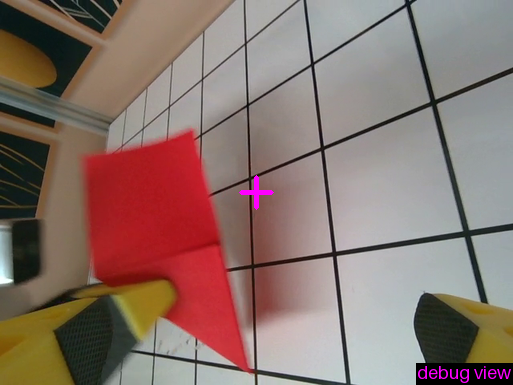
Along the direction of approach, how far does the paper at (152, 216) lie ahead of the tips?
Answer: 0.136 metres
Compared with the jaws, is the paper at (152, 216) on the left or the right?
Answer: Left
